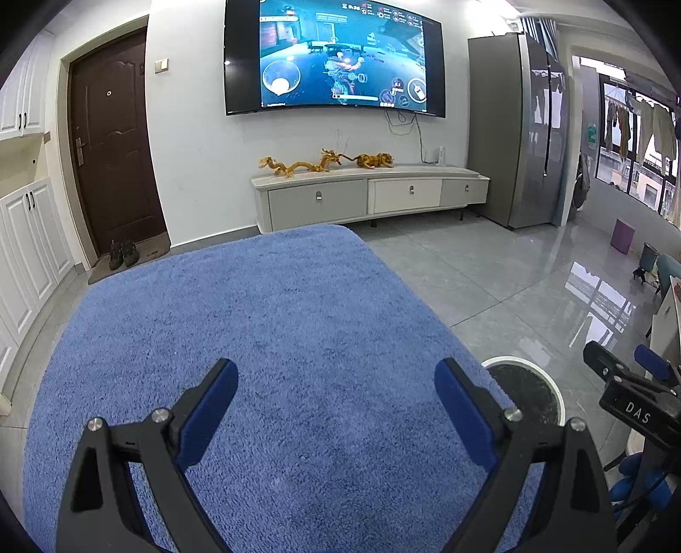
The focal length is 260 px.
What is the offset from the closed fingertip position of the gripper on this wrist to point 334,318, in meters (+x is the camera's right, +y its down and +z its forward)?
(-0.002, 0.002, 0.168)

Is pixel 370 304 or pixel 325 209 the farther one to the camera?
pixel 325 209

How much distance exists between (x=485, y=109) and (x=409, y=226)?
1300mm

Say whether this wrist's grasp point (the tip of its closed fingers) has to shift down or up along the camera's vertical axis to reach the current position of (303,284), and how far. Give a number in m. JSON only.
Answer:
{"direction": "up", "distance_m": 0.037}

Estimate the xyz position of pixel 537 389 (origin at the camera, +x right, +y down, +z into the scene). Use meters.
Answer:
(0.452, 0.231, 0.423)

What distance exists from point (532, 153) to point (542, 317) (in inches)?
55.40

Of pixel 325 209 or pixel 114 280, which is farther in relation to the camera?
pixel 325 209

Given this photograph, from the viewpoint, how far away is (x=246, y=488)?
0.14 m

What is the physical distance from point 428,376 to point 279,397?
0.457 feet

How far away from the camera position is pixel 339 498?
0.14m

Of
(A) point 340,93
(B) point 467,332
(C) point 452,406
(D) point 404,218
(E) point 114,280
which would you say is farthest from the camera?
(D) point 404,218

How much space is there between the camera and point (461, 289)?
1148 mm

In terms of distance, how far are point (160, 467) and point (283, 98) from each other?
1587 mm

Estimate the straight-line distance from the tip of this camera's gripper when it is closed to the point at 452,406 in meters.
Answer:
0.07

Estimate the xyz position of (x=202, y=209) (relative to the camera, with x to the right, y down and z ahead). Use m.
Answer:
(-0.822, -0.470, 1.408)

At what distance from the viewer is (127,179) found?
147.1 cm

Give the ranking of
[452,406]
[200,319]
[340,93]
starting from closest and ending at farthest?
[452,406]
[200,319]
[340,93]

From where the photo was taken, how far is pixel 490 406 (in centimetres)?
6.7

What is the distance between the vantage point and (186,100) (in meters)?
1.00

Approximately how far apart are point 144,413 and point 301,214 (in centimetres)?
130.9

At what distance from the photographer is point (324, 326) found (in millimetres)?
288

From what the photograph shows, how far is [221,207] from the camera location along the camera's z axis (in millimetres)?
1451

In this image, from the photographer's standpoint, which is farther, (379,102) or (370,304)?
(379,102)

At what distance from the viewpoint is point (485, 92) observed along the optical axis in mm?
1447

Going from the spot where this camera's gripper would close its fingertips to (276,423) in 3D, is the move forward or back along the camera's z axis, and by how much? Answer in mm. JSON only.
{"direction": "forward", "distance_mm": 62}

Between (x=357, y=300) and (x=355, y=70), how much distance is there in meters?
1.60

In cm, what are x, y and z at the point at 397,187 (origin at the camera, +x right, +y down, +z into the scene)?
(38.7, -62.2, 153.6)
